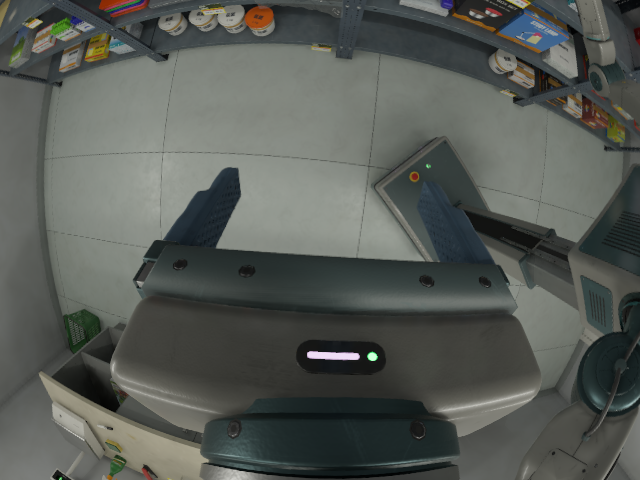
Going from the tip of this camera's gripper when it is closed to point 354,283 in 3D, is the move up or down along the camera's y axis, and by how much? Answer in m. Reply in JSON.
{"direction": "down", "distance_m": 0.043}

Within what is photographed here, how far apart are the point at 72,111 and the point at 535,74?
329.5cm

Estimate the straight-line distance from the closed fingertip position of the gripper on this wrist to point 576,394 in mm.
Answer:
357

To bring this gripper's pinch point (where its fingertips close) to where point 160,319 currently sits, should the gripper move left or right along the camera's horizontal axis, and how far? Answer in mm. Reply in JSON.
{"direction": "left", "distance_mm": 45}

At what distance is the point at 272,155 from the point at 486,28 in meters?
1.26

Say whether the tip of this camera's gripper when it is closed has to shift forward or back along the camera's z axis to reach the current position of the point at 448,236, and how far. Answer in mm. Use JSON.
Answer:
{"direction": "back", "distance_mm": 40}

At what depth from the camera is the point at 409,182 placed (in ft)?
4.00

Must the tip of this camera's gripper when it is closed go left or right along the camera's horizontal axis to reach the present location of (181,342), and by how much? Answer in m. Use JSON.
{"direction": "left", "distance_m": 0.038}

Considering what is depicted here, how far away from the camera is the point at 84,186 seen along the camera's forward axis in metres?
1.48

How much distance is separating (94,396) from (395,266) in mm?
2348

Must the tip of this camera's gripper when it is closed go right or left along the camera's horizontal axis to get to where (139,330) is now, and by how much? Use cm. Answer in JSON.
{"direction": "left", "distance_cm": 5.0}

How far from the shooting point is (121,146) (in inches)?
55.88

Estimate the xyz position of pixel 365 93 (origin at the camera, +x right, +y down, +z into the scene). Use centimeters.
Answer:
(25.3, -81.3, 135.6)

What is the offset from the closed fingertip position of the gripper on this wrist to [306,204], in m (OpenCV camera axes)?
(-0.082, -0.165, 1.348)

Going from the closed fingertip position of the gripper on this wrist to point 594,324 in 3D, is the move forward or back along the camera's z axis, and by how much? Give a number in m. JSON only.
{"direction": "forward", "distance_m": 0.124}

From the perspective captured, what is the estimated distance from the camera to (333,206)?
151.0 centimetres

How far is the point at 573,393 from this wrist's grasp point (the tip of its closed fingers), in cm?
38.0

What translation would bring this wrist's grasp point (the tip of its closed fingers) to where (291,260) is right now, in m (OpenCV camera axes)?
(-0.015, 0.038, -0.084)

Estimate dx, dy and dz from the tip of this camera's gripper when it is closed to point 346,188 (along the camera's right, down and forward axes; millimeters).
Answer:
(139, -252, 1325)

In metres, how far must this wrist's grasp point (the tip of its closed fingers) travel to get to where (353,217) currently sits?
1.38
